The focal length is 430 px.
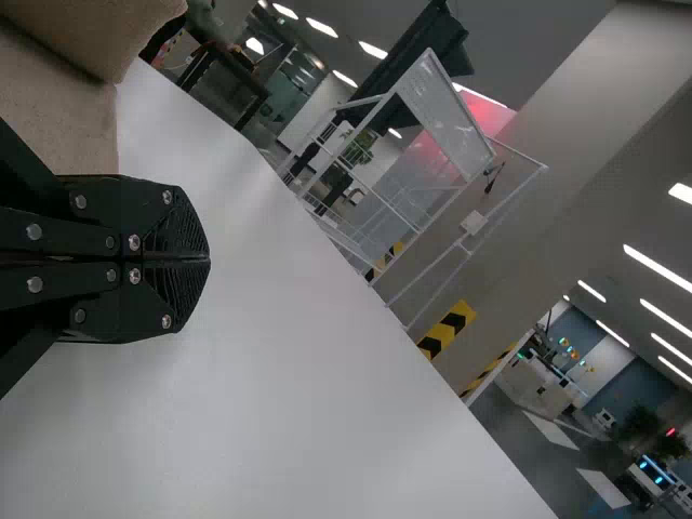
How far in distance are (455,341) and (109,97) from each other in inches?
87.83

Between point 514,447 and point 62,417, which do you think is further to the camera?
point 514,447

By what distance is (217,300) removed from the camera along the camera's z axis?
0.954 feet

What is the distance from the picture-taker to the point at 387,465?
27.4cm

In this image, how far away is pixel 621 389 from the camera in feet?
28.662

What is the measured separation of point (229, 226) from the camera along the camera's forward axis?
0.437 metres

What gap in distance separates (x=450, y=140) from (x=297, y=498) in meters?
1.853

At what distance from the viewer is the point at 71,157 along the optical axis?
0.868ft

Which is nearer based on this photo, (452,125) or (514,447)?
(452,125)

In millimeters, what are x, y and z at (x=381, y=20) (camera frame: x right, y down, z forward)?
(466, -3670, 6535)

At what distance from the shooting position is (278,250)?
19.32 inches

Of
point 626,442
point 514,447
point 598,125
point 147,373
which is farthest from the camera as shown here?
point 626,442

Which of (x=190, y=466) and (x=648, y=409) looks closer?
(x=190, y=466)

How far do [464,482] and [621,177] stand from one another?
7.909ft

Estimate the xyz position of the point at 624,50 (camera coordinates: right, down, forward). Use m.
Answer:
(1.473, -1.117, 2.273)

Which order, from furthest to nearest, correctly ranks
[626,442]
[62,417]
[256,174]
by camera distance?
[626,442] > [256,174] > [62,417]

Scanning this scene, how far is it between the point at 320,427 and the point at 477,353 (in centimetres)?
252.4

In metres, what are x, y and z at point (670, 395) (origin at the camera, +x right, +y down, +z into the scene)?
(6.393, 2.773, 8.430)

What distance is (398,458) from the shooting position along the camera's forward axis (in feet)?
0.950

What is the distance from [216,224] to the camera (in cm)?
41.0

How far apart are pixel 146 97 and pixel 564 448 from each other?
715.4 centimetres

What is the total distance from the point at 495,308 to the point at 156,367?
7.822 ft

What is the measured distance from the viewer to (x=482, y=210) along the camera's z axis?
2454mm
